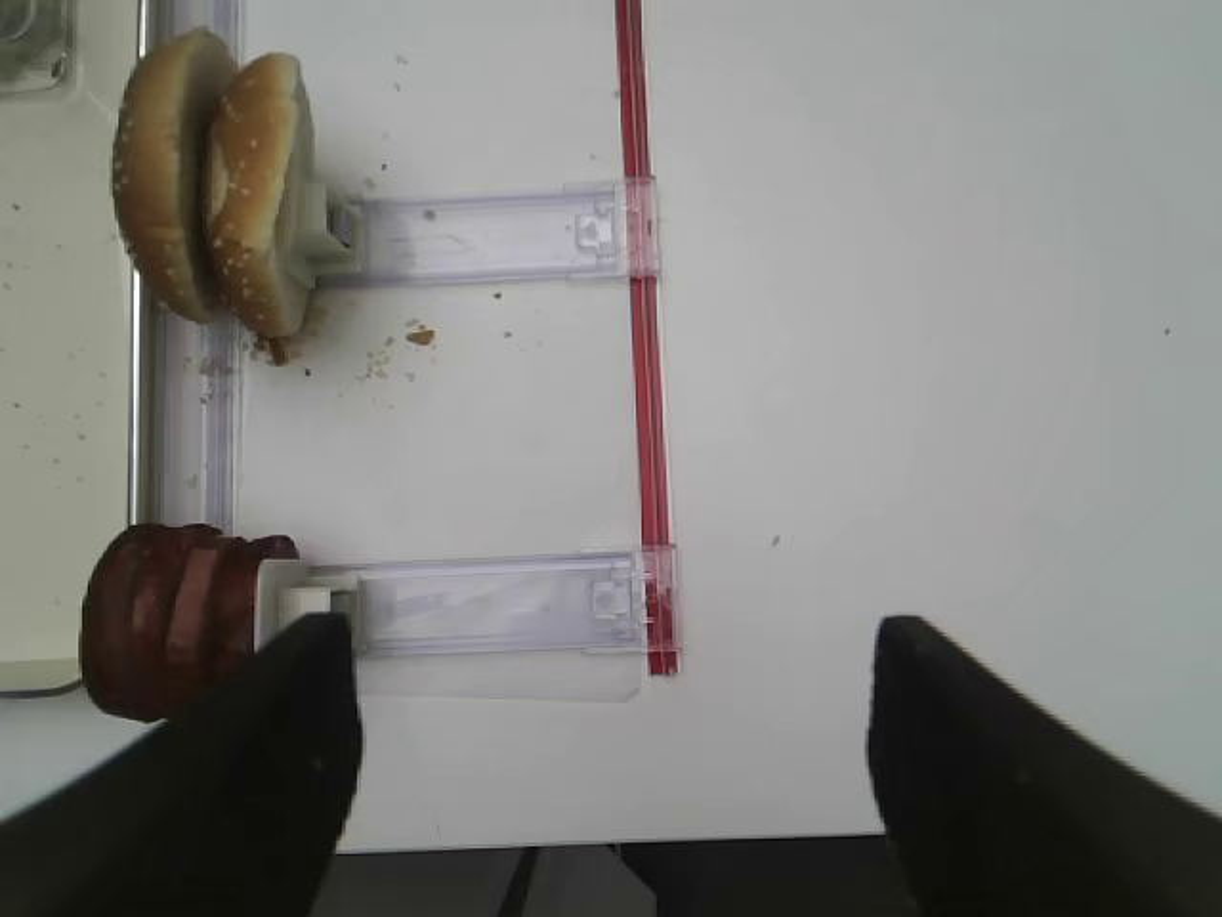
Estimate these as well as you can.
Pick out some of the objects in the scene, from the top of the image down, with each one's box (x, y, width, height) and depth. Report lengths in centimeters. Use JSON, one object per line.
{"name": "red strip", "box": [615, 0, 65, 676], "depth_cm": 35.3}
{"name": "white tray", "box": [0, 0, 137, 692], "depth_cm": 36.6}
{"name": "sesame burger bun", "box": [113, 29, 124, 294], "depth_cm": 27.2}
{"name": "sesame burger bun", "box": [206, 53, 107, 287], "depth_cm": 28.2}
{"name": "clear plastic container", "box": [321, 180, 338, 107], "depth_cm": 36.3}
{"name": "clear plastic container", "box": [254, 548, 424, 153], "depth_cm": 34.3}

